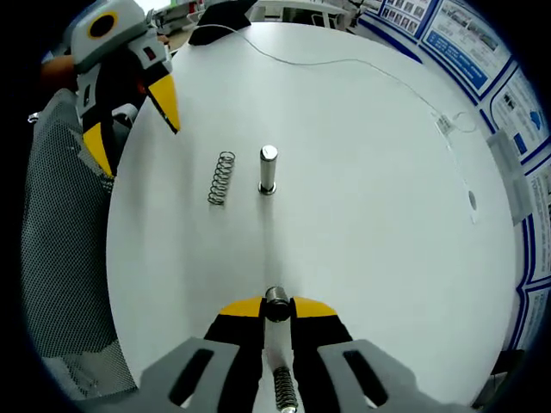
Query: Quick one: depth of the spot at <254, 265>, in meters?
Result: 0.148 m.
Query: which of the spot at <391, 141> and the spot at <278, 242> does the camera see from farther away
Result: The spot at <391, 141>.
Query: Tell me the distance between the spot at <278, 242> and the spot at <253, 292>. (Unit: meters)
Result: 0.049 m.
